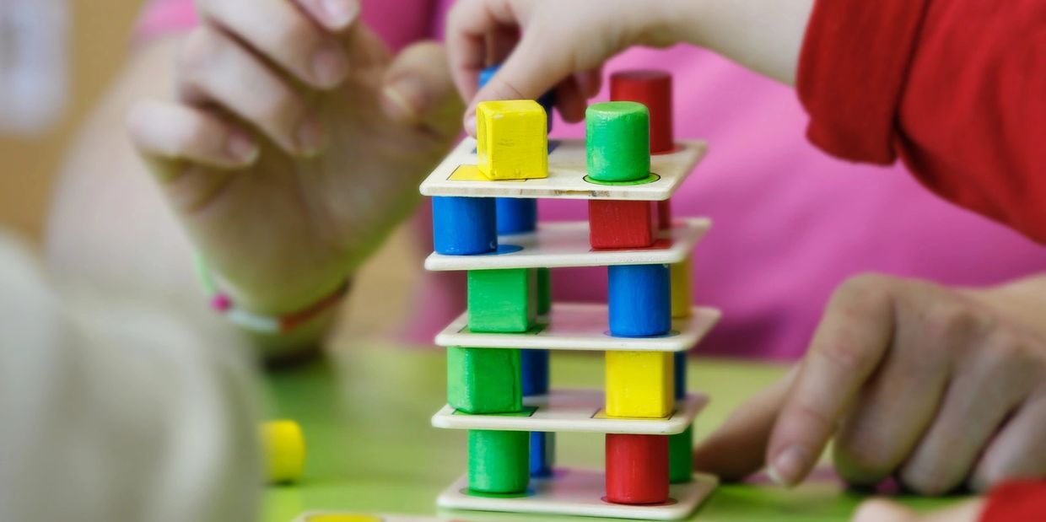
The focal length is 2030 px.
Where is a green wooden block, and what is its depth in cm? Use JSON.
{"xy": [617, 142], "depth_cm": 60.8}
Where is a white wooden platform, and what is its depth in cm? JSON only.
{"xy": [560, 176], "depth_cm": 61.9}
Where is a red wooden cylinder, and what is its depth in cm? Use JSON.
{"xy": [650, 99], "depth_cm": 67.2}
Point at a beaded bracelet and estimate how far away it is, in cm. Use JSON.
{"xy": [260, 319], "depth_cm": 89.2}
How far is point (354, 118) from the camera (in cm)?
85.9
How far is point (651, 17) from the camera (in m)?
0.66
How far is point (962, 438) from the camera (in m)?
0.67
